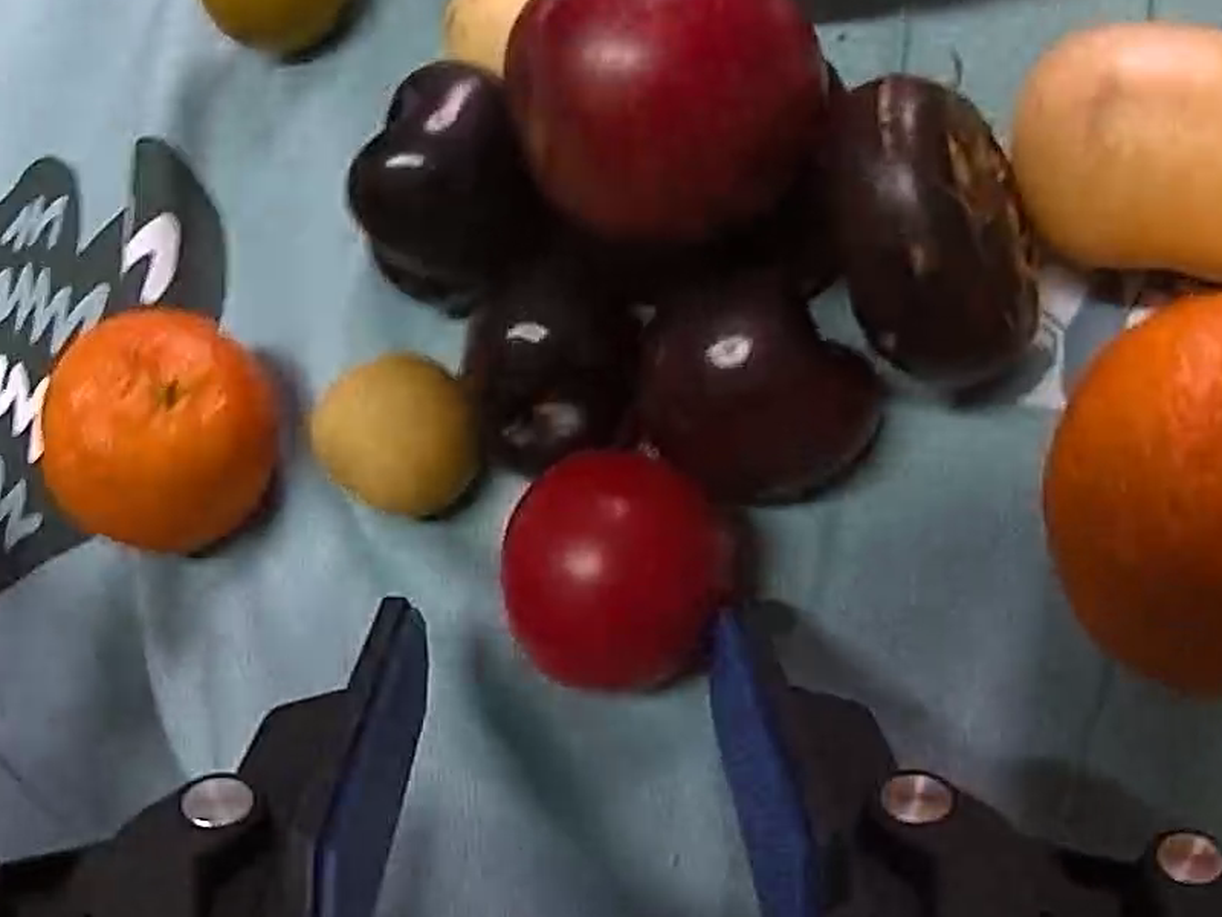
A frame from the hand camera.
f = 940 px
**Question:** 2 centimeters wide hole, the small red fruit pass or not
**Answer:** No.

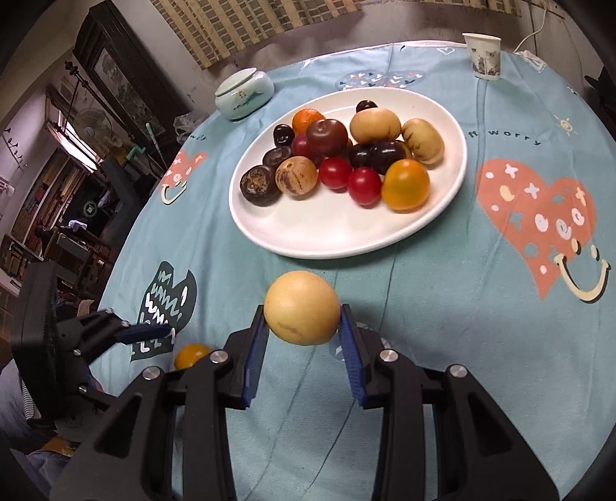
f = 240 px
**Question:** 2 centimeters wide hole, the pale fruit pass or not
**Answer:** No.

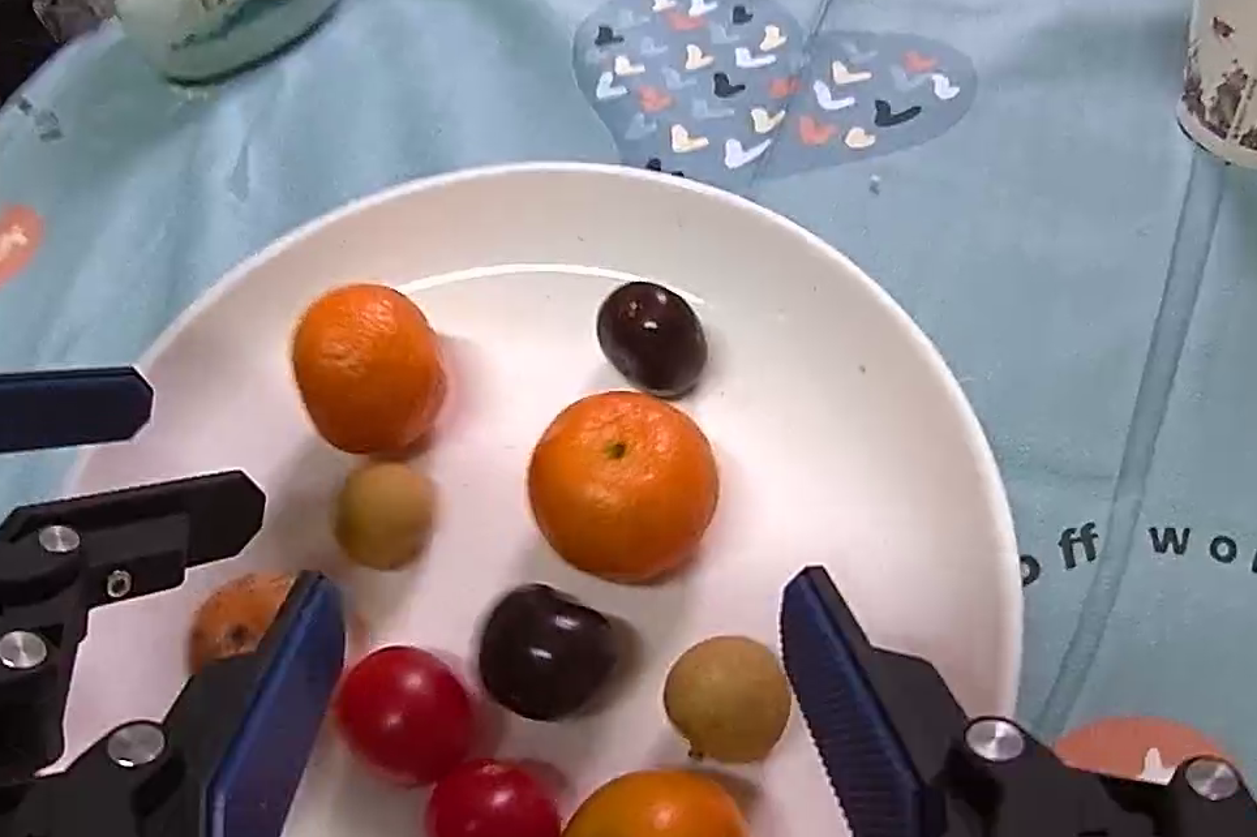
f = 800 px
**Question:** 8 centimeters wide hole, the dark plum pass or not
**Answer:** Yes.

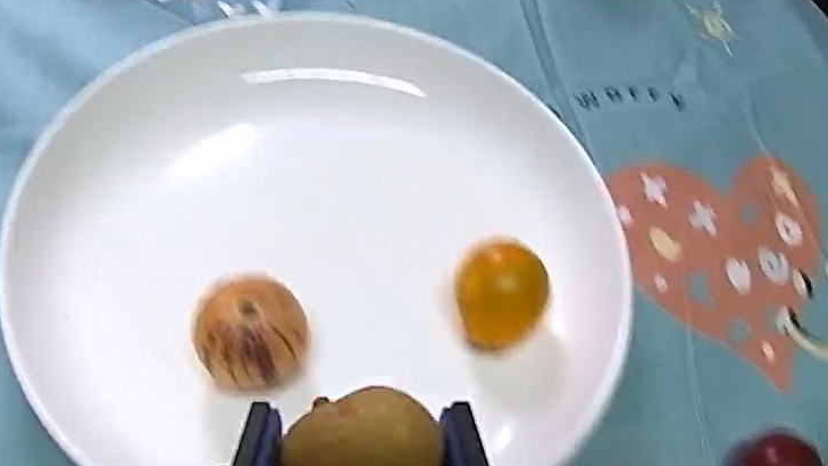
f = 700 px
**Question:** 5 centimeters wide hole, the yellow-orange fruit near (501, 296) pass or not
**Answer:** Yes.

